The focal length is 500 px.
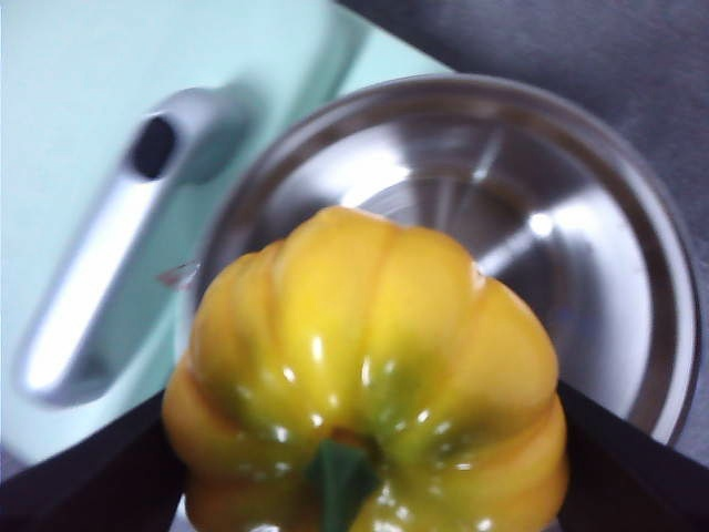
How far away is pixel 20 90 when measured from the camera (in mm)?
221

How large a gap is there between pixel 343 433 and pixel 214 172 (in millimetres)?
147

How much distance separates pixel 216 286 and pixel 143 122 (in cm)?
11.3

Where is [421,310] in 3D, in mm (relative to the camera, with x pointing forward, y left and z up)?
(84, -10, -8)

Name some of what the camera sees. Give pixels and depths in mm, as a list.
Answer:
- chrome handle [111,288]: 186 mm
- pumpkin [371,366]: 82 mm

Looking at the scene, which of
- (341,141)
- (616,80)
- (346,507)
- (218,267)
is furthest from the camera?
(616,80)

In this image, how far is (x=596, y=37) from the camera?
26.6 cm

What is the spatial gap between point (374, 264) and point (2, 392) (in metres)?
0.231

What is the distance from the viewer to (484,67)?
10.76 inches

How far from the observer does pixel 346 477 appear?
7.5 cm

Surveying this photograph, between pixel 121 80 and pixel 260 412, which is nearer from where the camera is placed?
pixel 260 412

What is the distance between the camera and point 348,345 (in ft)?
0.273

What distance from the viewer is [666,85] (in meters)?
0.266

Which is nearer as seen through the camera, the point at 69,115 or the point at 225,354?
the point at 225,354

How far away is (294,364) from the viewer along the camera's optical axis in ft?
0.275

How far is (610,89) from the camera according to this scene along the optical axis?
0.267 metres

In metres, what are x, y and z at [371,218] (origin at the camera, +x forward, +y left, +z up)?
(0.097, -0.002, 0.009)
